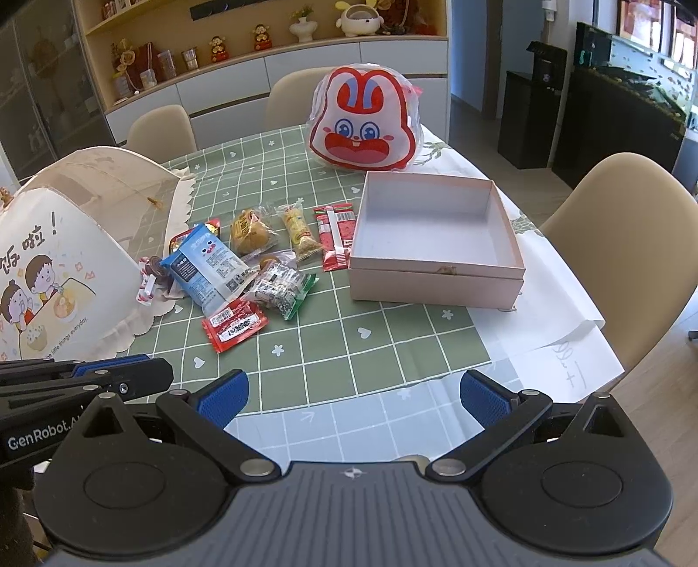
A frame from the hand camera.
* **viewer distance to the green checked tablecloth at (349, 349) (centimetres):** 35.0
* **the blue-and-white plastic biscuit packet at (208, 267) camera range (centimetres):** 41.2
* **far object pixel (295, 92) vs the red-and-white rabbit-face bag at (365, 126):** pixel (295, 92)
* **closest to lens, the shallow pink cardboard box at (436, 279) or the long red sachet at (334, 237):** shallow pink cardboard box
